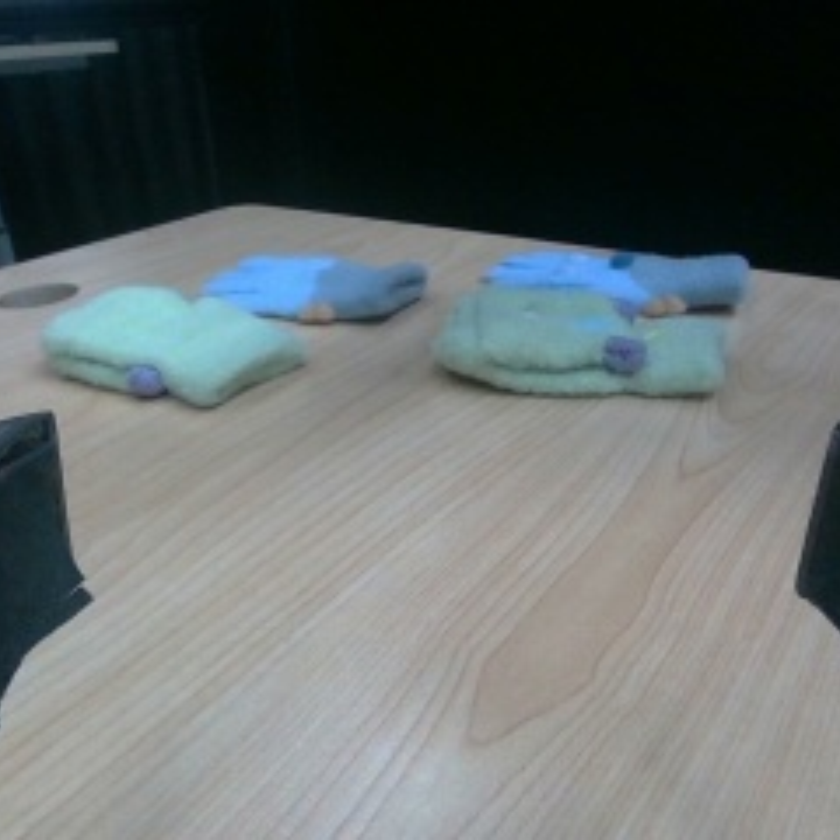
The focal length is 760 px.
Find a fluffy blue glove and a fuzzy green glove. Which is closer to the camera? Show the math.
Fluffy blue glove: at (306, 288), depth ≈ 41.1 cm
Fuzzy green glove: at (530, 341), depth ≈ 30.0 cm
Compare the depths: 30.0 < 41.1
Answer: fuzzy green glove
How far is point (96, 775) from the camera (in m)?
0.156
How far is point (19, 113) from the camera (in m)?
1.785
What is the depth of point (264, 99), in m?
1.174
